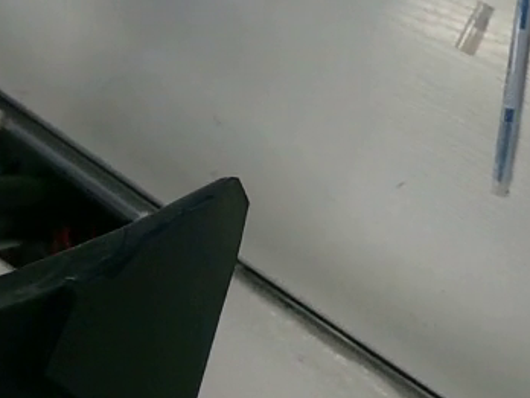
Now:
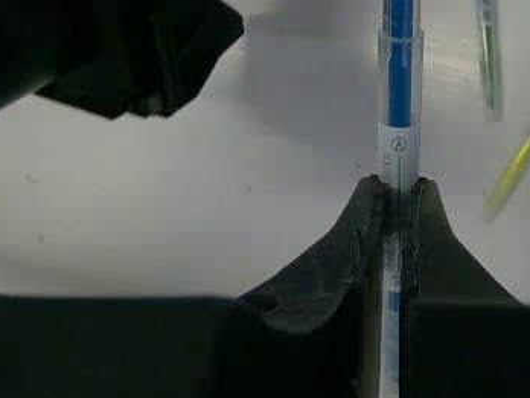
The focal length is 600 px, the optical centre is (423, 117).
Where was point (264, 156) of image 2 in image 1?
[422, 158]
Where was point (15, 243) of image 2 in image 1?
[194, 171]
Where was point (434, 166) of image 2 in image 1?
out of view
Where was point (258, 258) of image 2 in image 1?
[394, 249]
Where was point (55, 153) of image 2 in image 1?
[242, 103]
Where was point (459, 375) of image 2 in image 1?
on the gripper
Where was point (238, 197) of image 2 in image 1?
[389, 188]
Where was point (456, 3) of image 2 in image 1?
out of view
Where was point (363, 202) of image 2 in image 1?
on the gripper
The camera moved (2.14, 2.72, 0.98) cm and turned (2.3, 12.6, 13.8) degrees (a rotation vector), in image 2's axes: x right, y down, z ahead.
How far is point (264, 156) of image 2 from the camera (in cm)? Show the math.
Match in image 1: (422, 158)
Lens distortion: small
Corrected for the turn = (422, 158) rotated by (-2.3, -12.6, -13.8) degrees = (302, 199)
Parallax in y = 199 - 156 = 43 px
Pixels from centre = 199 - 117 = 82 px
Depth = (focal length * move down - pixels from centre * move ahead) / parallax = (600 * 2.72 - 82 * 0.98) / 43 = (1632 - 80.36) / 43 = 1551.64 / 43 = 36.1 cm
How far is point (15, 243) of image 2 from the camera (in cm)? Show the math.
Match in image 1: (194, 171)
Lens distortion: too large to triangulate
Depth ~ 40.7 cm
